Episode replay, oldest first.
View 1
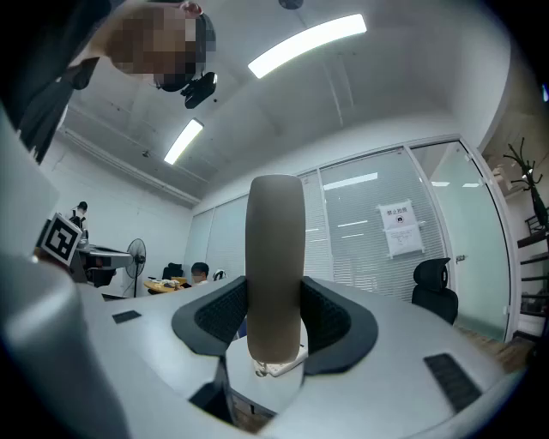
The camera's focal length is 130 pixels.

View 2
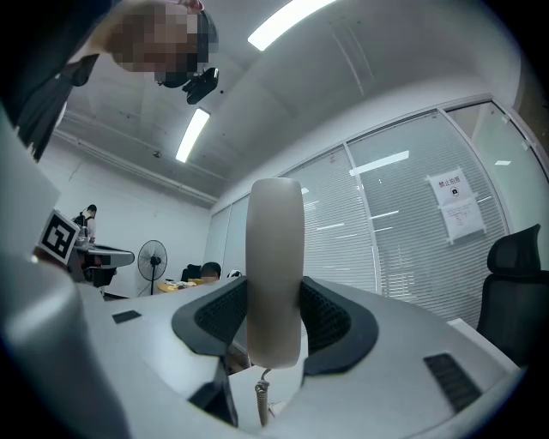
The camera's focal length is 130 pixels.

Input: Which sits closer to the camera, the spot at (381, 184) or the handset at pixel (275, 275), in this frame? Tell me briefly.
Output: That would be the handset at pixel (275, 275).
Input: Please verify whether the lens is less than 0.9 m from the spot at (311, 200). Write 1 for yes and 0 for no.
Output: 0
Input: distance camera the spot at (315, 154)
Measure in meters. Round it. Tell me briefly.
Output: Roughly 1.3 m.
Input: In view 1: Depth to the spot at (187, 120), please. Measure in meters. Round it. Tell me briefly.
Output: It's 1.8 m away.
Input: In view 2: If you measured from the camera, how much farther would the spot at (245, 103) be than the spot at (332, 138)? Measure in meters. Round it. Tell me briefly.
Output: 0.5 m more distance.
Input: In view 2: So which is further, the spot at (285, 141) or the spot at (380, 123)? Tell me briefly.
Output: The spot at (285, 141) is farther.
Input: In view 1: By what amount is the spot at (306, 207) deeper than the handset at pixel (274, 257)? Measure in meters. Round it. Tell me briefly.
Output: Around 1.3 m, I think.
